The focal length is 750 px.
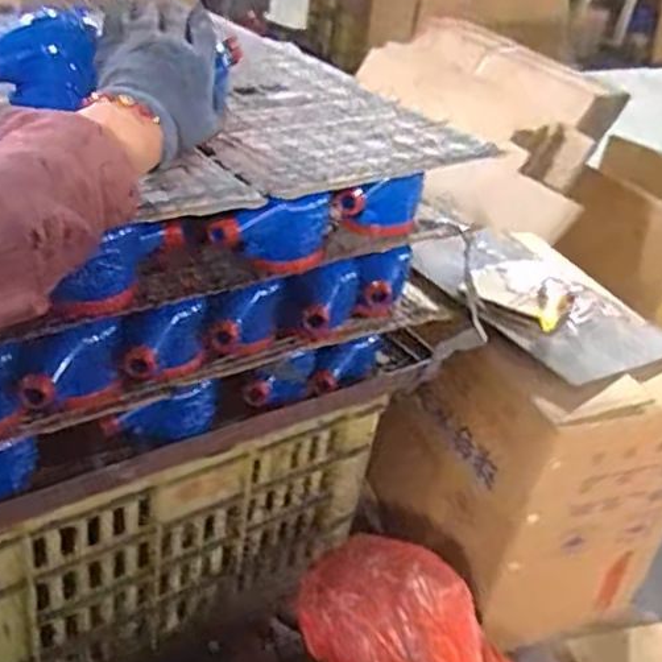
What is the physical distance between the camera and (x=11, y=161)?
38.6cm

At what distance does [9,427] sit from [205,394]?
0.636 feet

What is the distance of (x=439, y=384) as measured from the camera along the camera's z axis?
3.722ft

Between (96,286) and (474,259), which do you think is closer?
(96,286)

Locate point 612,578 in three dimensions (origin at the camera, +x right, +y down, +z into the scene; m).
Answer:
(0.420, 0.370, 1.162)

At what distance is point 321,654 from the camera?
2.990 ft

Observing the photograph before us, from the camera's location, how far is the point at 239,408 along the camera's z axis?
762 millimetres

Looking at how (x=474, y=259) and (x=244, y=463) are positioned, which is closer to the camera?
(x=244, y=463)

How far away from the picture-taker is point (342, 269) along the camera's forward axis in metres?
0.763

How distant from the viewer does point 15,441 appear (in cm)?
62.0

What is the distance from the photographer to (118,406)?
65.2 centimetres

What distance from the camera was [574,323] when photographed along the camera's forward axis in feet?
3.517

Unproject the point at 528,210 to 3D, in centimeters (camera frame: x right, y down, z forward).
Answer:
(41.9, -25.8, 162.3)

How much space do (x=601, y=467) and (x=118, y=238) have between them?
0.704 metres

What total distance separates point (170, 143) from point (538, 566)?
0.799 metres

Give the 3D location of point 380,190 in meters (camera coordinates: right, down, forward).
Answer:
(0.049, -0.141, 0.750)

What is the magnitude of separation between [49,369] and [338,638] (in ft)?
1.655

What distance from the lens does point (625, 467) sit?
39.49 inches

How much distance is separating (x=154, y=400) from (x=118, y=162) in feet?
0.973

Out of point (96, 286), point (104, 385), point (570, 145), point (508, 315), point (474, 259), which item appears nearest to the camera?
point (96, 286)

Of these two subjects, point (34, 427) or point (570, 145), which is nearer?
point (34, 427)

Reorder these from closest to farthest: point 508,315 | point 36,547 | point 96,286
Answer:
point 96,286 < point 36,547 < point 508,315

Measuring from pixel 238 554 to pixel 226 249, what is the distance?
42.3 cm
